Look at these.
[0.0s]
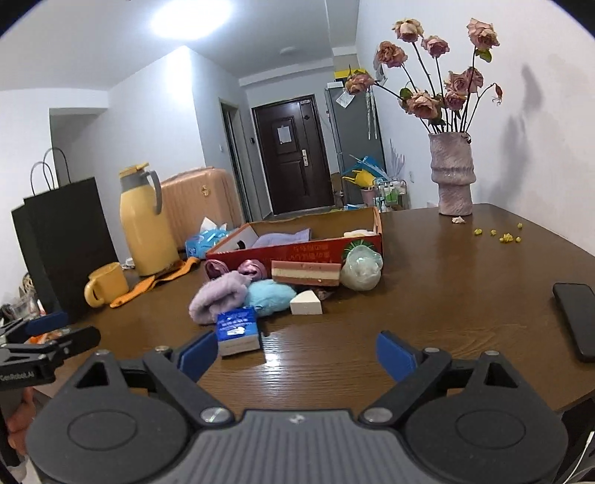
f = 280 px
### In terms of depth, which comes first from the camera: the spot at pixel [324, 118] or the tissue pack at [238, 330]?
Of the spot at pixel [324, 118] and the tissue pack at [238, 330], the shallower in depth is the tissue pack at [238, 330].

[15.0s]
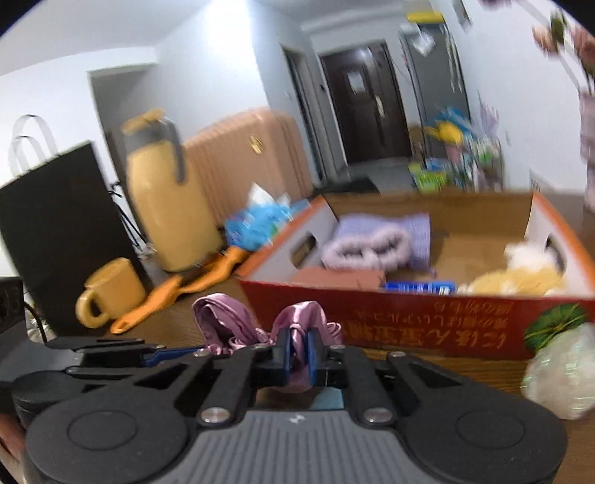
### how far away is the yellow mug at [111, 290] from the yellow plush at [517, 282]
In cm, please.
From the yellow plush at [517, 282] to the yellow mug at [111, 290] it is 54 cm.

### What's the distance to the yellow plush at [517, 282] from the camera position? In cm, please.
Along the camera's viewing axis, the yellow plush at [517, 282] is 17 cm out.

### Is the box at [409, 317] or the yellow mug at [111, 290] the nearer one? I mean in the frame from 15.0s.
Of the yellow mug at [111, 290] and the box at [409, 317], the one nearer the lens is the box.

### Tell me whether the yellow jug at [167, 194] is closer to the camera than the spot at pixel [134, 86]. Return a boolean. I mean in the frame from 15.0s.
True

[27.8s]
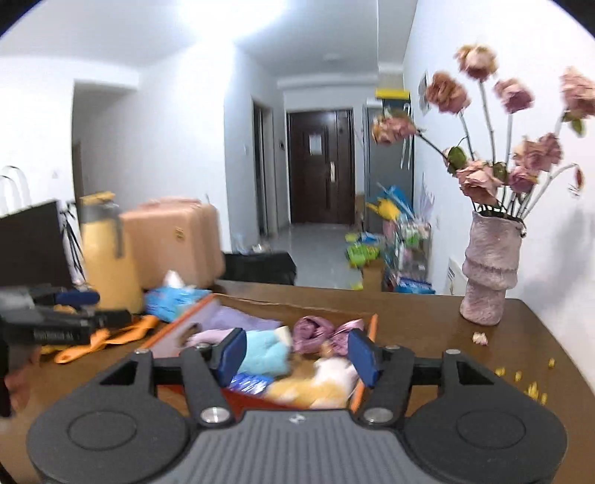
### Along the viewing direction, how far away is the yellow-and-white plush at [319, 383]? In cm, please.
The yellow-and-white plush at [319, 383] lies at roughly 33 cm from the camera.

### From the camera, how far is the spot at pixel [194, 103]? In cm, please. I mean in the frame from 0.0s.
Relative to the camera, the spot at pixel [194, 103] sits at a depth of 259 cm.

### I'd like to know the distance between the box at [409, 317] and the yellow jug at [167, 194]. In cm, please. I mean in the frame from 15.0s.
distance from the box at [409, 317] to the yellow jug at [167, 194] is roughly 45 cm

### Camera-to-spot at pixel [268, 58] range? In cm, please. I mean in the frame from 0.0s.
Along the camera's viewing axis, the spot at pixel [268, 58] is 334 cm out.

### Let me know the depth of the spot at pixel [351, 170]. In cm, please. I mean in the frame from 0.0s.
The distance from the camera to the spot at pixel [351, 170] is 298 cm.

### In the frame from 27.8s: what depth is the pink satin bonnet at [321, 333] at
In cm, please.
The pink satin bonnet at [321, 333] lies at roughly 47 cm from the camera.

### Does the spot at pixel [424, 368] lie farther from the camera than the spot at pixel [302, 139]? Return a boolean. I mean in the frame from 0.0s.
False

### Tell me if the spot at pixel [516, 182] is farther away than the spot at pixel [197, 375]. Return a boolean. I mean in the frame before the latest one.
True

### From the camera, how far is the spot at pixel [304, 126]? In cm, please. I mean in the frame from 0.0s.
The distance between the lens and the spot at pixel [304, 126] is 451 cm.

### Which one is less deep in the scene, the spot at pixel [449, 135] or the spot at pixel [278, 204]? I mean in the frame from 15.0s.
Between the spot at pixel [278, 204] and the spot at pixel [449, 135], the nearer to the camera turns out to be the spot at pixel [278, 204].

